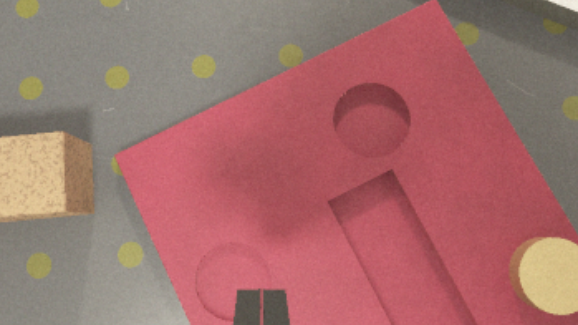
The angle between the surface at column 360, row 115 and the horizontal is 0 deg.
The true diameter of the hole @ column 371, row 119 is 1.8 inches.
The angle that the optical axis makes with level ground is 81 deg.
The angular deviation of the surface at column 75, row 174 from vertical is 0 deg.
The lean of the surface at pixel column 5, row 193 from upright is 90 deg.
